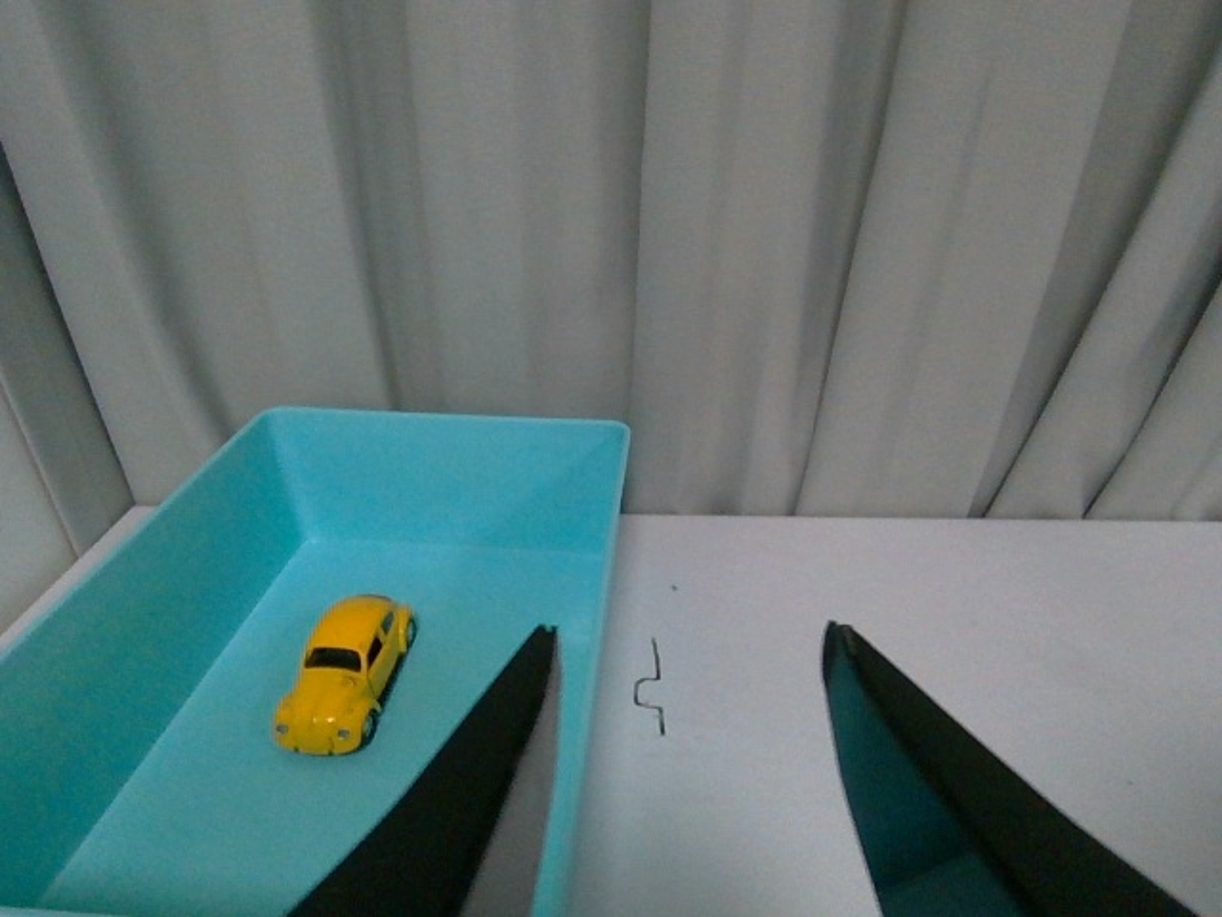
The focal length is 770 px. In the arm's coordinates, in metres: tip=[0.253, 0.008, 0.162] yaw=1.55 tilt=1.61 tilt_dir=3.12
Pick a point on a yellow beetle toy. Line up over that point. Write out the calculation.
Yellow beetle toy: pixel (346, 673)
Going straight down, the gripper lands: below the image
Error right in the image ≈ -0.137 m
Error up in the image ≈ 0.212 m
Image right, in the arm's axes = (cos(yaw), sin(yaw)) = (cos(1.55), sin(1.55)) = (0.021, 1.000)
Image up, in the arm's axes = (-sin(yaw), cos(yaw)) = (-1.000, 0.021)
Move = error right × image right + error up × image up = -0.137 × (0.021, 1.000) + 0.212 × (-1.000, 0.021) = (-0.215, -0.133) m
Target = tip + move = (0.253, 0.008) + (-0.215, -0.133) = (0.038, -0.125) m
Distance to move = √((-0.215)² + (-0.133)²) = 0.253 m
Lined up to begin with (within 0.02 m)? 0.253 ≥ 0.02, so no
